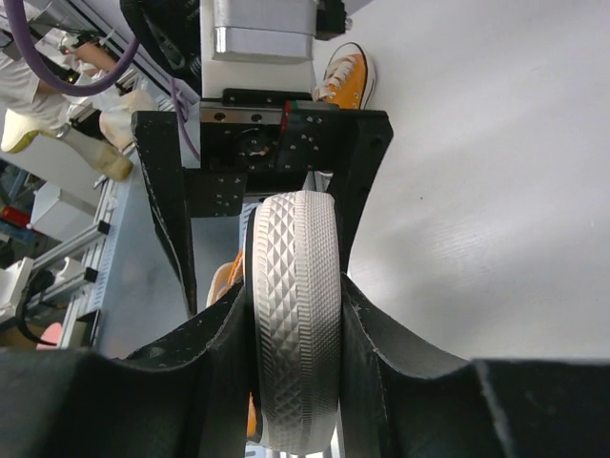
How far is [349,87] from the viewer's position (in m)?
0.515

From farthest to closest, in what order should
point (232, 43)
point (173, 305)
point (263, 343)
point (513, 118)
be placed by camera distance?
1. point (173, 305)
2. point (513, 118)
3. point (232, 43)
4. point (263, 343)

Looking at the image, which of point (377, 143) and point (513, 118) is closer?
point (377, 143)

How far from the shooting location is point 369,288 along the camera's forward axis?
42.2cm

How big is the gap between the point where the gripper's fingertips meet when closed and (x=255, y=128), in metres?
0.104

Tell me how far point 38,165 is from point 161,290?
2.109 m

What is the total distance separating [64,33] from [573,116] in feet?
2.834

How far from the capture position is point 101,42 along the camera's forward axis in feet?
2.413

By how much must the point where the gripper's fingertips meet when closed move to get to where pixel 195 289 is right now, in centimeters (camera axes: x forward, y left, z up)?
(6.5, 5.9, -1.3)

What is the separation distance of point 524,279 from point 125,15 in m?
0.370

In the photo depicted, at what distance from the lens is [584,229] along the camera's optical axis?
330 millimetres

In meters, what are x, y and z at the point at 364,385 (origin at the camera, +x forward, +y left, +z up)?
(0.082, -0.013, -0.034)

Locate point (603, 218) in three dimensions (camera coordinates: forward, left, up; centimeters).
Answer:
(32.6, -26.4, 1.2)

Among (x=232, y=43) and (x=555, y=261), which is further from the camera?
(x=555, y=261)

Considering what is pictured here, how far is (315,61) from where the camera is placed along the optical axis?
699mm

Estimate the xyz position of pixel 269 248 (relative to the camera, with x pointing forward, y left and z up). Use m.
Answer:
(0.120, 0.011, -0.005)

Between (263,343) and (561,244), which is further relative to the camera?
(561,244)

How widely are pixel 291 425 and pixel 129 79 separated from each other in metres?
1.140

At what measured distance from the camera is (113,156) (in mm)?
895

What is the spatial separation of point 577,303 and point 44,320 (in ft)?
3.186

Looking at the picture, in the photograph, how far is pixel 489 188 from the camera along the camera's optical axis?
0.397 metres

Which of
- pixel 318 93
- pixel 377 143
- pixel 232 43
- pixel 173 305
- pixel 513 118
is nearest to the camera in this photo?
pixel 232 43

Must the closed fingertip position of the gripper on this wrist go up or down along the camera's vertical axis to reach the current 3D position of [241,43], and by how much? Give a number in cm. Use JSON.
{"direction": "up", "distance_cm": 9.6}

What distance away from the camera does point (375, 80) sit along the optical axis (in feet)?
1.903

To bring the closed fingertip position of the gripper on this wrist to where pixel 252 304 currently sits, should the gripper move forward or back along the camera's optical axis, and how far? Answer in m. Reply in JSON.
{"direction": "back", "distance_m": 0.030}

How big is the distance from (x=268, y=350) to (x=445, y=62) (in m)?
0.527

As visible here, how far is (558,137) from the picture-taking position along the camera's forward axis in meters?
0.380
